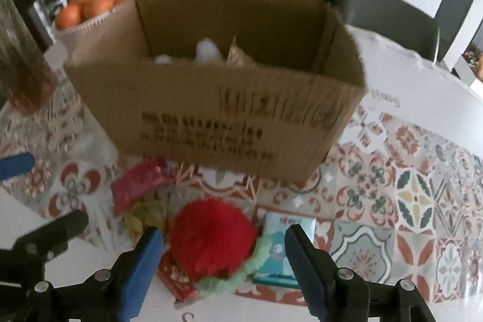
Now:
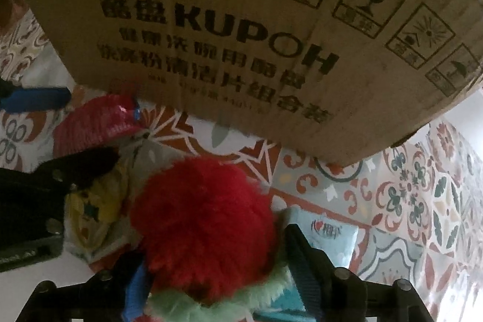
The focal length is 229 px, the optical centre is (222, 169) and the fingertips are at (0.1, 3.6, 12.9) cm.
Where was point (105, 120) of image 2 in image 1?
[149, 176]
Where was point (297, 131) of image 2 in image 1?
[263, 166]
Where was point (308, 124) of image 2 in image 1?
[266, 162]
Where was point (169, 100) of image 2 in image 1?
[186, 159]
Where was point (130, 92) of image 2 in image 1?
[160, 157]
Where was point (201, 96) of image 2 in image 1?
[204, 156]
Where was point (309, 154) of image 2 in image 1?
[279, 179]
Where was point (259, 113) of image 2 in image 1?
[238, 161]
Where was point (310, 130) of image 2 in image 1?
[270, 165]
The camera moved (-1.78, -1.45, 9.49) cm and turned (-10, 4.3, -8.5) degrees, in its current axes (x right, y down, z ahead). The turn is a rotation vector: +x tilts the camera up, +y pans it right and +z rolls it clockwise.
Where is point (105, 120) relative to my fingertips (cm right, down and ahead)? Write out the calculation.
In image 1: (149, 176)
Lens distortion: too large to triangulate
Depth ≈ 12.2 cm
Right of the camera ≈ -7.0 cm
Down from the camera ≈ -3.0 cm
Offset = (right, down, depth) - fingertips = (-7.0, -3.0, 12.2) - (0.1, 3.6, 12.9) = (-7.1, -6.6, -0.7) cm
If I closed now, would that point be between the fingertips? no
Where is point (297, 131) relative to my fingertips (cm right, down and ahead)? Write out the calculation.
In image 1: (263, 166)
Lens distortion: small
With the camera's turn undone = (263, 166) rotated by (10, -4.3, 8.5) degrees = (249, 131)
Parallax in x = 249 - 297 = -48 px
Pixels from centre = 249 - 222 = 27 px
Depth = (focal length * move right - pixels from centre * move ahead) / parallax = (229 * (-1.78) - 27 * 9.49) / (-48) = (-407.62 - 256.23) / (-48) = -663.85 / (-48) = 13.8 cm
Right of the camera ≈ 4.8 cm
Down from the camera ≈ -2.4 cm
Offset = (right, down, depth) - fingertips = (4.8, -2.4, 13.8) - (0.1, 3.6, 12.9) = (4.7, -6.0, 0.9) cm
If I closed now, would that point be between the fingertips? no
